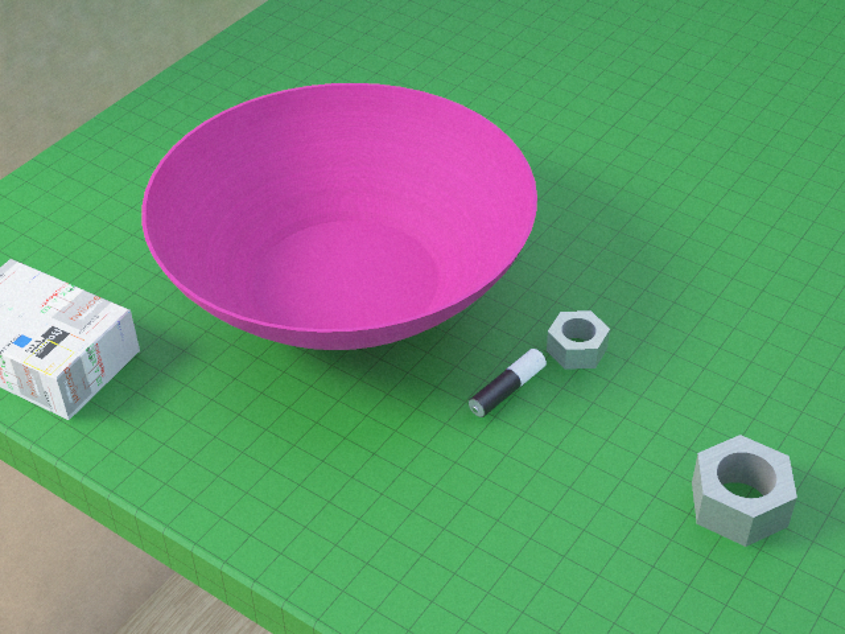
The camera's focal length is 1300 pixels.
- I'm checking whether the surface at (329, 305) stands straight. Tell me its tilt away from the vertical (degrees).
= 90
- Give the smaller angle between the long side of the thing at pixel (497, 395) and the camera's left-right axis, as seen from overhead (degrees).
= 47
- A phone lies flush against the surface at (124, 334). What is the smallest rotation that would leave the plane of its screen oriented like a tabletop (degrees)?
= 90
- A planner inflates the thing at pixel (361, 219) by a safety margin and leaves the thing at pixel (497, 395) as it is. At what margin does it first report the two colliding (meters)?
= 0.035
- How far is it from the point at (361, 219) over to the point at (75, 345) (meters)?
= 0.174
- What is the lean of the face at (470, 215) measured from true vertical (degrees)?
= 44
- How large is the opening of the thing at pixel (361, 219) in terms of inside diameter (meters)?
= 0.185
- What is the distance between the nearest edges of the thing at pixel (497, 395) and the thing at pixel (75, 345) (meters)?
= 0.163
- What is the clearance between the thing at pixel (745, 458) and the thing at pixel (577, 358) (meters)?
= 0.078
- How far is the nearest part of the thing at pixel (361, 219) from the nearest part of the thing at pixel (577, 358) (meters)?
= 0.037
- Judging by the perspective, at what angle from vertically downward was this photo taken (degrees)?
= 46
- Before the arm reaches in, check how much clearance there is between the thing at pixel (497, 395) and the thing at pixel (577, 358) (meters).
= 0.008
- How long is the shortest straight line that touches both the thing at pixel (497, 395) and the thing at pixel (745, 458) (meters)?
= 0.090
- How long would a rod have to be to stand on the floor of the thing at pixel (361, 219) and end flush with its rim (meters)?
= 0.056
